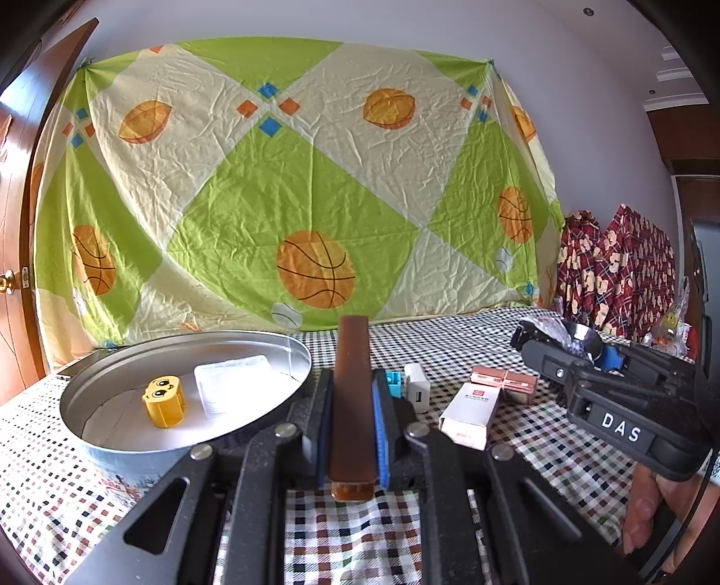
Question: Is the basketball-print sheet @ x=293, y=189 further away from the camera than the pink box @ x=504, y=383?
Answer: Yes

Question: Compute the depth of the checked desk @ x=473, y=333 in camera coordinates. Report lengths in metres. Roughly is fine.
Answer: 0.51 m

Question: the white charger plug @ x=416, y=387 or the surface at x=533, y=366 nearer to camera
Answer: The surface at x=533, y=366

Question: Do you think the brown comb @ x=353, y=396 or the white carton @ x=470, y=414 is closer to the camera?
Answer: The brown comb

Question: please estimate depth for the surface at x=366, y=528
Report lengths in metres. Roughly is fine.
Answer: 0.12 m

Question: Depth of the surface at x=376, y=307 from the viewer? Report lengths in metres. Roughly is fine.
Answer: 0.59 m

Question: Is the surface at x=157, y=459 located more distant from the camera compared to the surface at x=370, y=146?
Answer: No

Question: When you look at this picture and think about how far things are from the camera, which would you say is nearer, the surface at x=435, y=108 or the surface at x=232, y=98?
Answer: The surface at x=232, y=98

